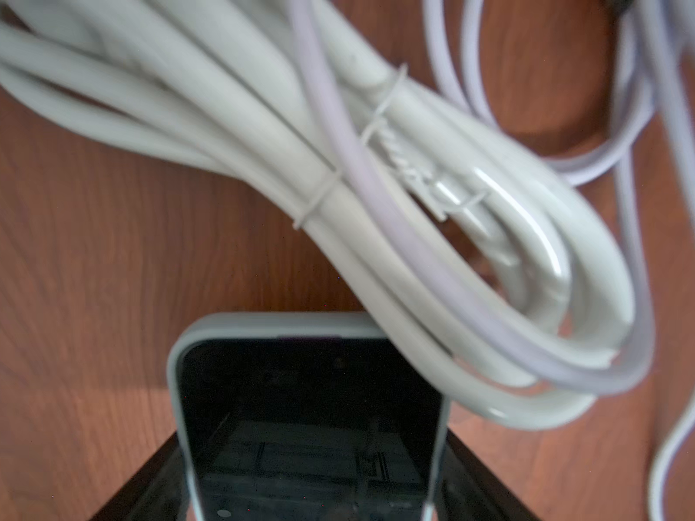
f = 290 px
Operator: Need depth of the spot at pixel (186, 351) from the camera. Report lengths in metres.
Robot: It's 0.068 metres away.
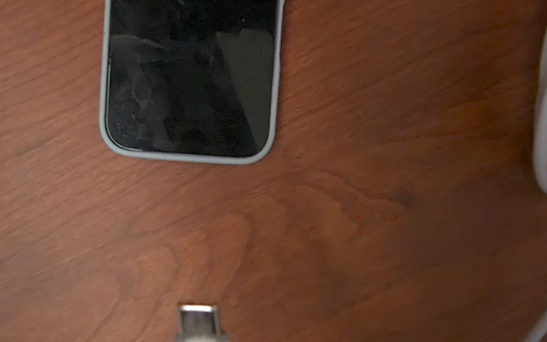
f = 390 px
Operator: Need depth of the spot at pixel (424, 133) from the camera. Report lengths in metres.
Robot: It's 0.193 metres away.
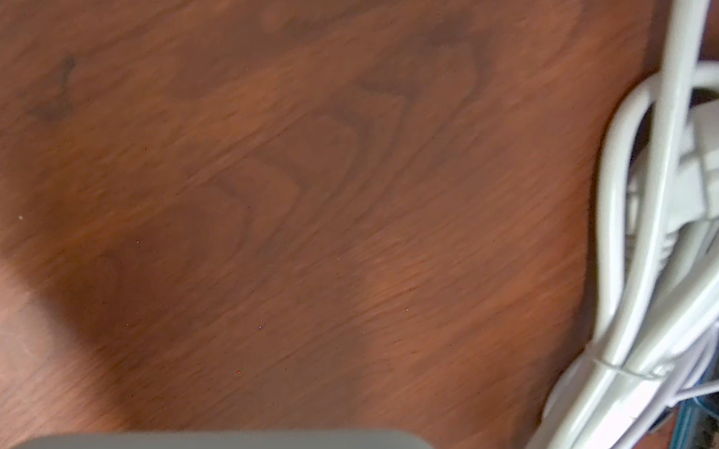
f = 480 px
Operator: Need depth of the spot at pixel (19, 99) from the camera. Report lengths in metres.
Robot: It's 0.092 metres away.
